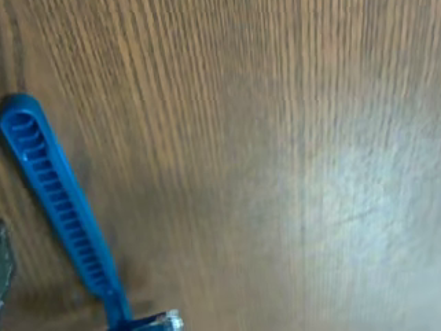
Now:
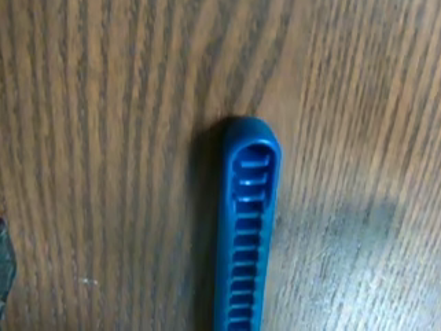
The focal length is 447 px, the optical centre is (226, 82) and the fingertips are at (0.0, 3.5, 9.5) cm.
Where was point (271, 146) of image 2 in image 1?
[30, 113]
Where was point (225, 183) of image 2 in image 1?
[9, 142]
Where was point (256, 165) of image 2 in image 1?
[23, 127]
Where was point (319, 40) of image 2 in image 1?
[46, 29]
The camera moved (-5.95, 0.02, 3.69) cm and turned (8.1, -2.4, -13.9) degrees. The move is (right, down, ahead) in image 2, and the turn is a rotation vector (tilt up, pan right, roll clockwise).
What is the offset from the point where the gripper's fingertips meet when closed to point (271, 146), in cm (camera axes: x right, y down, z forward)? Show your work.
Same point in image 1: (30, 113)
Lens distortion: small
Corrected for the turn = (30, 113) rotated by (-8.1, 2.4, 13.9) degrees = (40, 130)
Disparity in x = 40 − 271 = -231 px
Pixels from centre = 40 − 226 = -186 px
Depth = (focal length × move right − pixels from centre × move ahead) / disparity = (447 × (-5.95) − (-186) × 3.69) / (-231) = (-2659.65 − (-686.34)) / (-231) = -1973.31 / (-231) = 8.5 cm
Right of the camera = (x − centre x) × depth / focal length = (271 − 226) × 8.5 / 447 = 0.9 cm
Down from the camera = (y − centre y) × depth / focal length = (146 − 82) × 8.5 / 447 = 1.2 cm
Offset = (right, down, depth) − fingertips = (0.9, 1.2, 8.5) − (0.0, 3.5, 9.5) = (0.9, -2.3, -1.0) cm
If I closed now, would that point be between the fingertips? no
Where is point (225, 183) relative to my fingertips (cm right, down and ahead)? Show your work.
Same point in image 1: (9, 142)
Lens distortion: small
Corrected for the turn = (9, 142) rotated by (-8.1, 2.4, 13.9) degrees = (12, 153)
Disparity in x = 12 − 225 = -213 px
Pixels from centre = 12 − 226 = -214 px
Depth = (focal length × move right − pixels from centre × move ahead) / disparity = (447 × (-5.95) − (-214) × 3.69) / (-213) = (-2659.65 − (-789.66)) / (-213) = -1869.99 / (-213) = 8.8 cm
Right of the camera = (x − centre x) × depth / focal length = (225 − 226) × 8.8 / 447 = 0.0 cm
Down from the camera = (y − centre y) × depth / focal length = (183 − 82) × 8.8 / 447 = 2.0 cm
Offset = (right, down, depth) − fingertips = (0.0, 2.0, 8.8) − (0.0, 3.5, 9.5) = (0.0, -1.5, -0.7) cm
If I closed now, would that point be between the fingertips? maybe
